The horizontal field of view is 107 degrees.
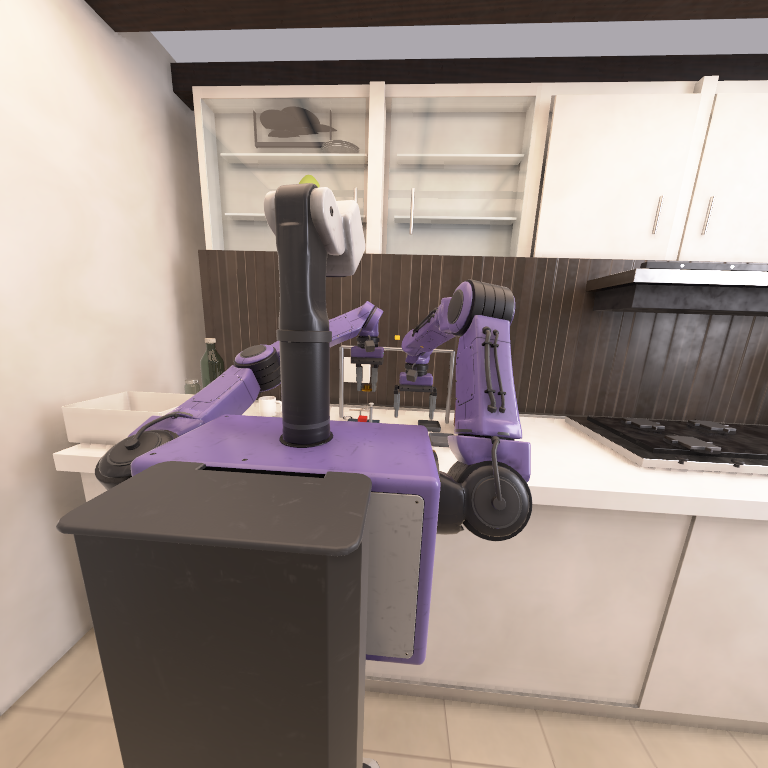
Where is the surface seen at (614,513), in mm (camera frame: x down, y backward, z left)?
(397, -858, -707)

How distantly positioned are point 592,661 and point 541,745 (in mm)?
315

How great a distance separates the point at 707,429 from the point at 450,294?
124.6 centimetres

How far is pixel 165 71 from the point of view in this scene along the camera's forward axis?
1.462 metres

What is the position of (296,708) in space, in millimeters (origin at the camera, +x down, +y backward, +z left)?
(226, -194, 61)

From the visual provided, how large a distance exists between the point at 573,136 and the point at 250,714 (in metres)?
1.968

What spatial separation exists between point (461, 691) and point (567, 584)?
576 millimetres

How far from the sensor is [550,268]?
135.1 cm

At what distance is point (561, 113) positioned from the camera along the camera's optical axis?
4.100 feet

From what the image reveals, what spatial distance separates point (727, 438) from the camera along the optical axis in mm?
1102

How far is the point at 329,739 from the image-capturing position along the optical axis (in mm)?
200

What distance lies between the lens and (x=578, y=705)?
3.290 feet

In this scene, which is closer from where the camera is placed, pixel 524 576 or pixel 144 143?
pixel 524 576

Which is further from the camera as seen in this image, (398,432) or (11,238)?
(11,238)

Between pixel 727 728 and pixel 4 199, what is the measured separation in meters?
3.027

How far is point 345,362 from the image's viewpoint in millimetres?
1467

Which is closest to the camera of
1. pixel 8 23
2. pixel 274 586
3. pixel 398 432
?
pixel 274 586

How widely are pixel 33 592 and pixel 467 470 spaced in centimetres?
167.3

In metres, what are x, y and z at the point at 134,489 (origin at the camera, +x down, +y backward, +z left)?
(0.081, -0.216, 0.193)

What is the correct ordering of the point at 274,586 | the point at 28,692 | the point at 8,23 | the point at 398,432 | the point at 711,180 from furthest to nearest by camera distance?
the point at 711,180 → the point at 28,692 → the point at 8,23 → the point at 398,432 → the point at 274,586

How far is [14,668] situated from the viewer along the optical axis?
0.982 meters

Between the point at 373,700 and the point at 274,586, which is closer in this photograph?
the point at 274,586

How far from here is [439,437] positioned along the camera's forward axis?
114.0 centimetres
